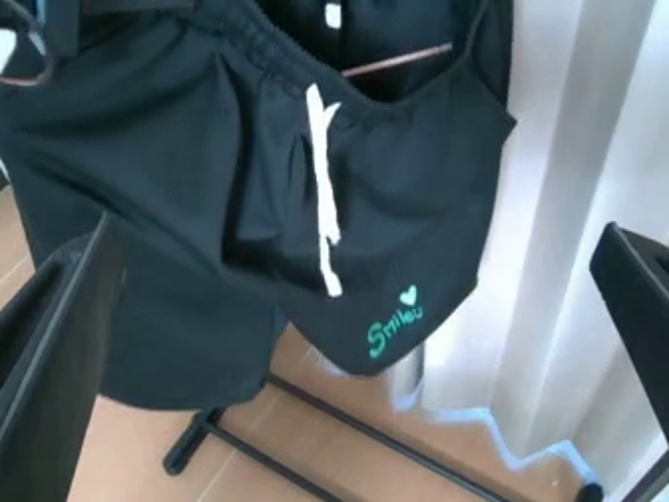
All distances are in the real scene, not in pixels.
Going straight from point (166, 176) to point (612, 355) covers 0.811 m.
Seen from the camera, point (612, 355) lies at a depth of 1.006 m.
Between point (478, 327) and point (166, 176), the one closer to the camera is point (166, 176).
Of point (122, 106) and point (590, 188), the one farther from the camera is point (590, 188).
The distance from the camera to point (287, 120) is 0.473 m.
